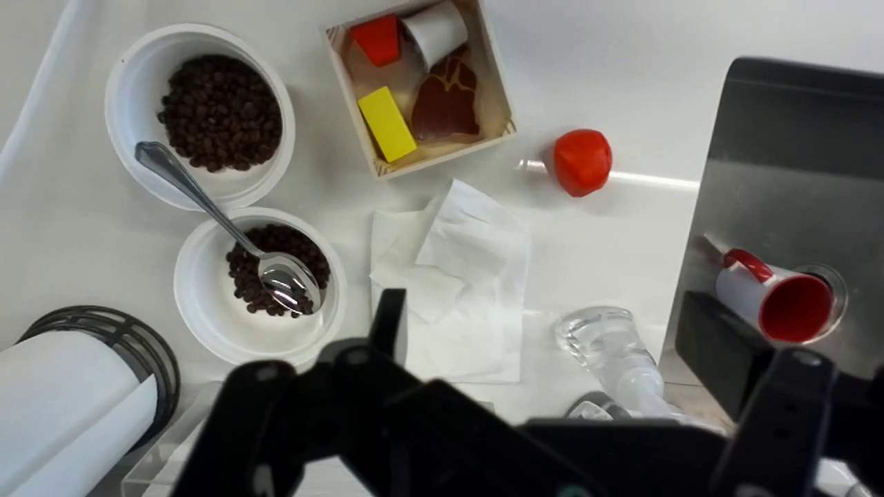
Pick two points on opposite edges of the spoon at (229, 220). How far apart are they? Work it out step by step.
Physical size ≈ 20.6 cm
Opposite edges: (152, 141), (316, 310)
Size in pixels = √((316 − 152)² + (310 − 141)²) = 235 px
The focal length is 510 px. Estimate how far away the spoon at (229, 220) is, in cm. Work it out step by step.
Depth = focal length × physical size / size in pixels = 510 × 20.6 / 235 = 44.7 cm
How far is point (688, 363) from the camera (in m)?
0.153
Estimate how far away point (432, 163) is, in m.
0.427
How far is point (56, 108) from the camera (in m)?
0.472
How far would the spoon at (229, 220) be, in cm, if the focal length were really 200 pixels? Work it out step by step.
Depth = focal length × physical size / size in pixels = 200 × 20.6 / 235 = 17.5 cm
